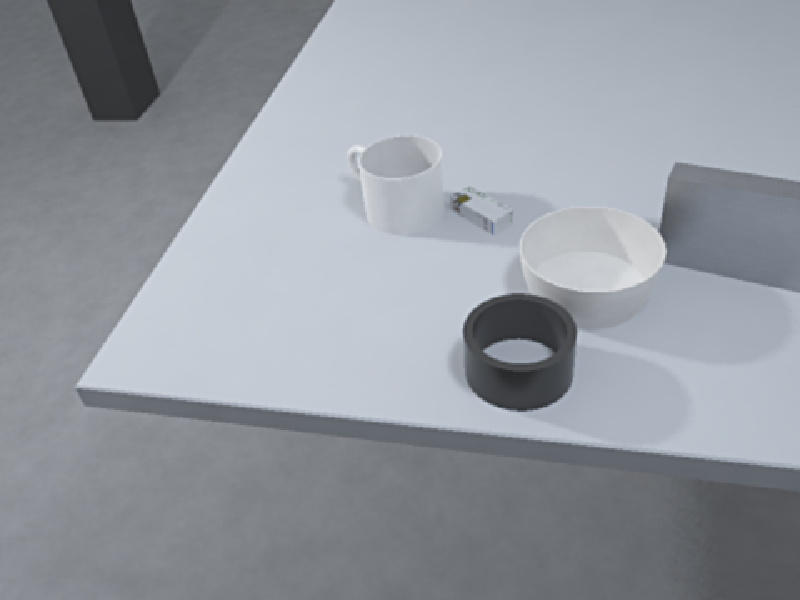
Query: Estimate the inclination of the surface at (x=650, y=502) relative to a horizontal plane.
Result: About 0 degrees
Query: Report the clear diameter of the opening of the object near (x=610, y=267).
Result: About 4.8 inches
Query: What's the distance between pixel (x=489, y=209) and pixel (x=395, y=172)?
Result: About 4.9 inches
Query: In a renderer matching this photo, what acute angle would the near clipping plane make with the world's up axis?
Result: About 41 degrees
